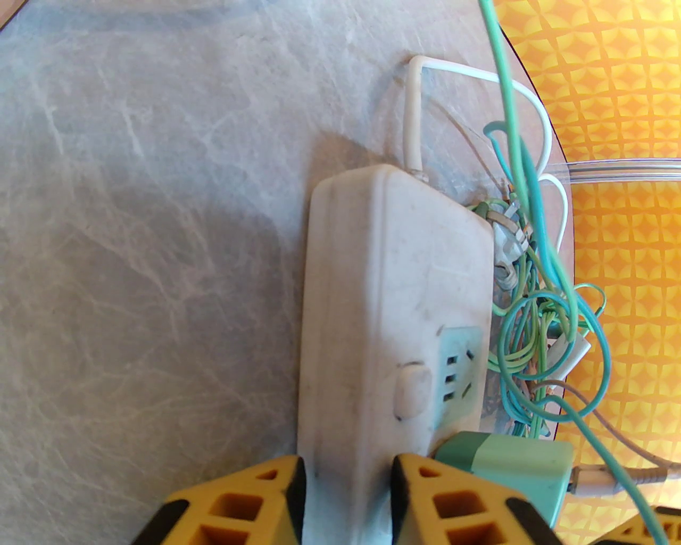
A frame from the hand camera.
Operator: Judging from the image, how far is point (516, 60) from point (442, 253) (metres)? Leave out the unit.
Robot: 0.414
Operator: In this picture, how far from the camera is point (516, 60) (metres)? Leave out the unit.
Robot: 0.337
Operator: Give me the range from the camera to point (442, 253). Answer in metres. Leave out the unit.
Robot: 0.102
Operator: If I drew a straight line from point (191, 167) to point (441, 471), how long would it be (metres)? Leave out the unit.
Robot: 0.097
